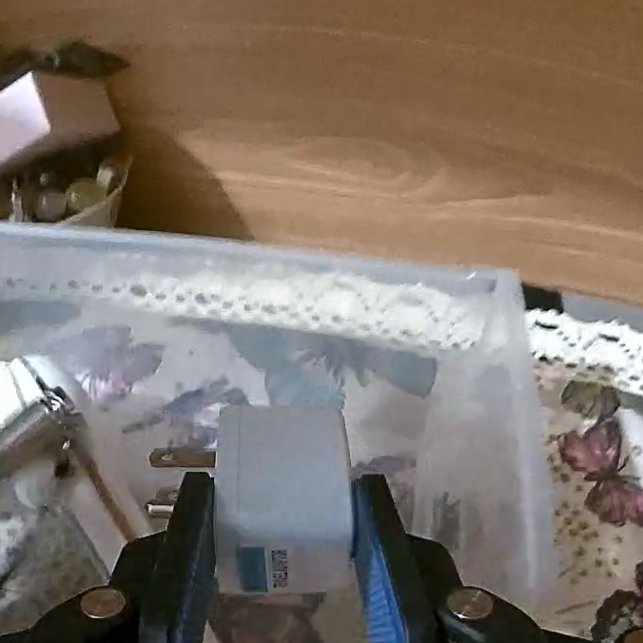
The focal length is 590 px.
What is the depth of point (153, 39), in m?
0.277
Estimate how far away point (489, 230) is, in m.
0.301
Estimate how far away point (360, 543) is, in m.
0.105
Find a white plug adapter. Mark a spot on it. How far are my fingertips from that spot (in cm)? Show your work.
Where the fingertips would meet: at (284, 514), depth ≈ 12.9 cm
White plug adapter: at (286, 492), depth ≈ 11.5 cm
Forward = object depth − fingertip depth = 11.5 − 12.9 = -1.4 cm
Right of the fingertips ≈ 0.0 cm
Down from the fingertips ≈ -0.9 cm
Total distance = √(forward² + right² + down²) = √((-1.4)² + 0.0² + (-0.9)²) = 1.7 cm
